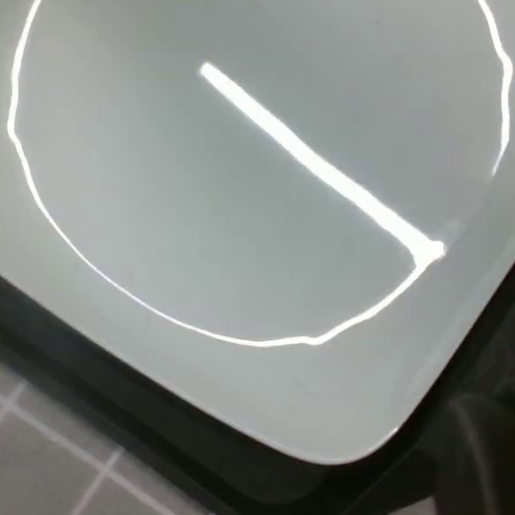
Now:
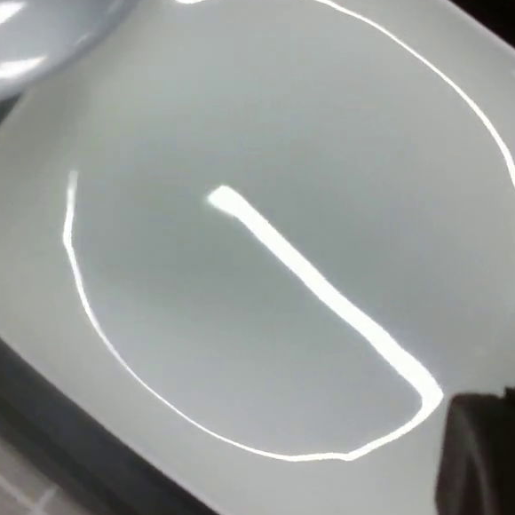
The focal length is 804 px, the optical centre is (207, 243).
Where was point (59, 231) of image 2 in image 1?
[5, 121]
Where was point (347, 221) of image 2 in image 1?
[313, 93]
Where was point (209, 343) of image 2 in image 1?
[172, 231]
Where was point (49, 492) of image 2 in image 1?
[19, 387]
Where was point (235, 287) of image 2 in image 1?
[196, 171]
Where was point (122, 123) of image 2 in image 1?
[63, 1]
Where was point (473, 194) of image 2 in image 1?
[448, 55]
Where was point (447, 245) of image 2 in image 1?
[421, 112]
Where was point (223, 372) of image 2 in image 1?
[188, 260]
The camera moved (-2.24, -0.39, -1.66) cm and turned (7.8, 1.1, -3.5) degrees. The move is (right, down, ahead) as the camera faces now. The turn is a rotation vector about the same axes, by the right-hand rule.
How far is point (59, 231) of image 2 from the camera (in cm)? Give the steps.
In image 1: (5, 121)
Lens distortion: small
Without the rotation = (5, 121) rotated by (-7.8, -1.1, 3.5) degrees = (-4, 219)
Parallax in x = -4 - 59 = -63 px
Pixels from centre = -4 - 207 = -211 px
Depth = (focal length · move right - pixels from centre · move ahead) / parallax = (804 · (-2.24) - (-211) · (-1.66)) / (-63) = (-1800.96 - 350.26) / (-63) = -2151.22 / (-63) = 34.1 cm
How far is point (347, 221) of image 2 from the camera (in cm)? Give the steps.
In image 1: (313, 93)
Lens distortion: small
Without the rotation = (313, 93) rotated by (-7.8, -1.1, 3.5) degrees = (301, 210)
Parallax in x = 301 - 347 = -46 px
Pixels from centre = 301 - 207 = 94 px
Depth = (focal length · move right - pixels from centre · move ahead) / parallax = (804 · (-2.24) - 94 · (-1.66)) / (-46) = (-1800.96 - (-156.04)) / (-46) = -1644.92 / (-46) = 35.8 cm
